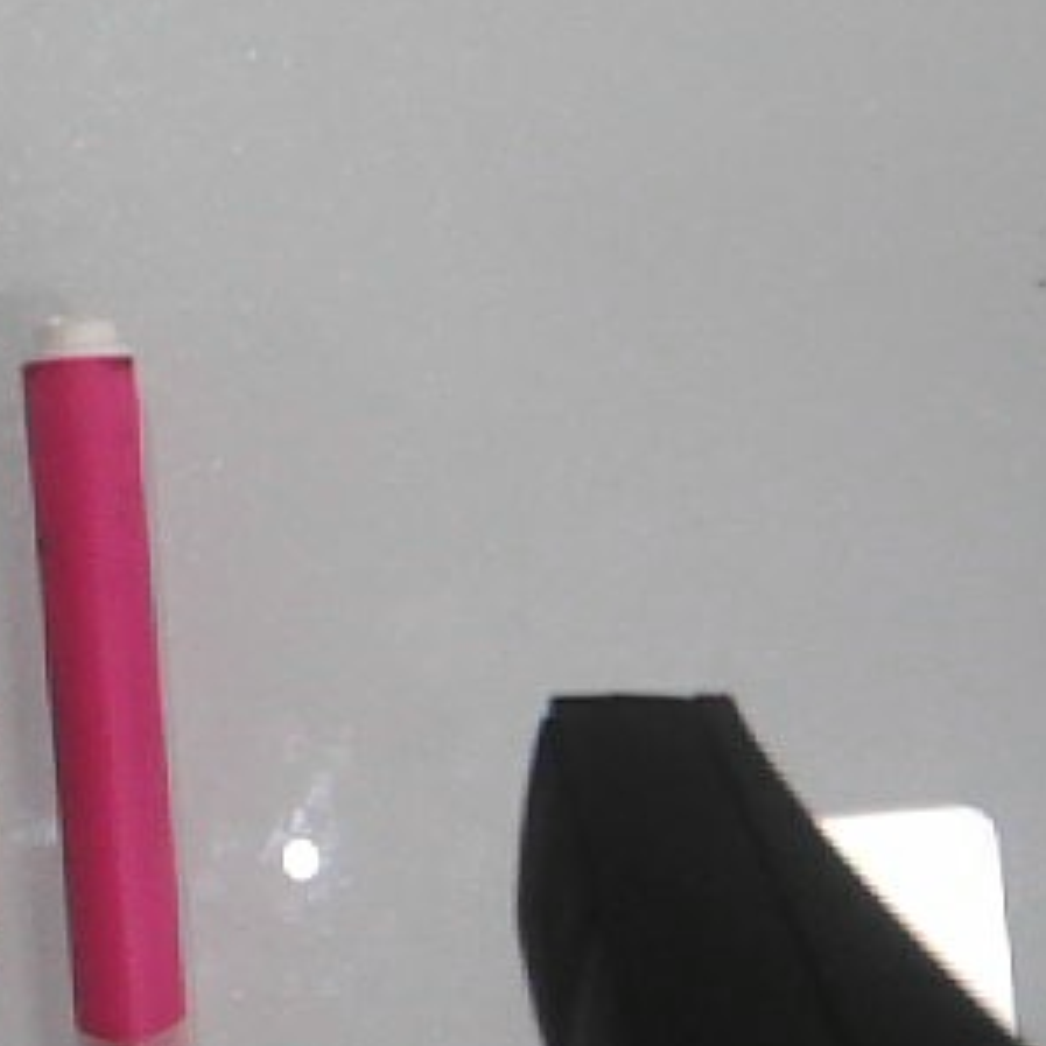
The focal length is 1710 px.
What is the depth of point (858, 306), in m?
0.261
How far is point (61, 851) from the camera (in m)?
0.245
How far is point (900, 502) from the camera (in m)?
0.260
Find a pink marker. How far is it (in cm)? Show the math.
Position in the image: (85, 421)
Edge pixels: (58, 774), (166, 766)
Size in pixels = sqrt((166 - 58)**2 + (774 - 766)**2) = 108 px
Real size ~ 1.5 cm
Depth = focal length * real size / size in pixels = 1710 * 1.5 / 108 = 23.8 cm
